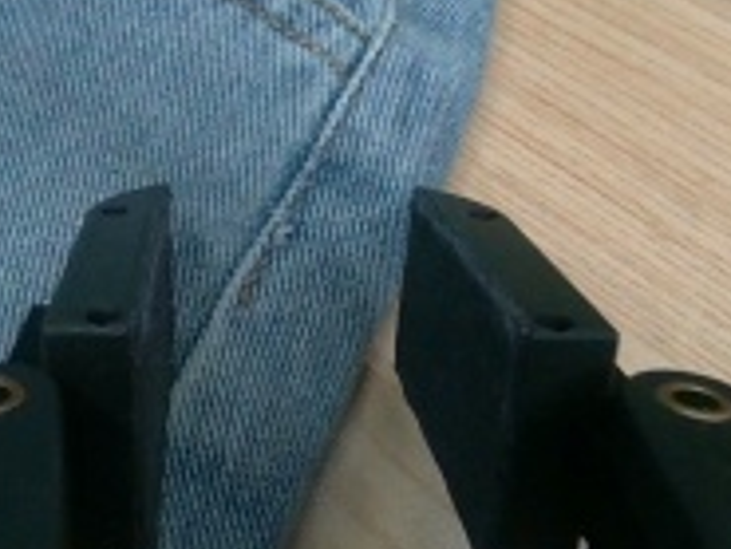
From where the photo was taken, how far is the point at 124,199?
0.309ft

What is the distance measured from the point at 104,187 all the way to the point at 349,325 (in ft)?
0.123

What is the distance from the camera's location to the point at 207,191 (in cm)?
11.0

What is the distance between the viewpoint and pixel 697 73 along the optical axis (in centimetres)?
15.8

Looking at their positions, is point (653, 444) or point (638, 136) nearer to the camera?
point (653, 444)

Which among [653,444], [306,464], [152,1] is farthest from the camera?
[152,1]

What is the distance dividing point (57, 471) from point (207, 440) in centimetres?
3.1

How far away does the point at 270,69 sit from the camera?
0.410ft

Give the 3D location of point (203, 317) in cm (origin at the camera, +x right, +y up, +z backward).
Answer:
(-1.9, -0.5, -9.7)

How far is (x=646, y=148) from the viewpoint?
0.148m

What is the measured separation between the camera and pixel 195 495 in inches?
3.45

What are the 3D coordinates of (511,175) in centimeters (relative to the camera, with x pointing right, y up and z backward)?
(2.2, 1.5, -13.9)

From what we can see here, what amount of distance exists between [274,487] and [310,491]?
10 mm

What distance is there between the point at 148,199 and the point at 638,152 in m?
0.086

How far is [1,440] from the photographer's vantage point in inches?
2.44

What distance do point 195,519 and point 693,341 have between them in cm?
7.9

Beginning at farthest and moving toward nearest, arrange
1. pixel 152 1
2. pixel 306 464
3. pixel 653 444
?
pixel 152 1 > pixel 306 464 > pixel 653 444

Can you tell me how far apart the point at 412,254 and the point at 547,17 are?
0.078 metres

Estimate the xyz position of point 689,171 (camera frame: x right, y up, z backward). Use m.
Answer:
(0.050, 0.017, -0.147)

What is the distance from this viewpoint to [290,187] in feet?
0.365

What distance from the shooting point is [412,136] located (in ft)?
0.400

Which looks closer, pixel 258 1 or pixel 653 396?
pixel 653 396
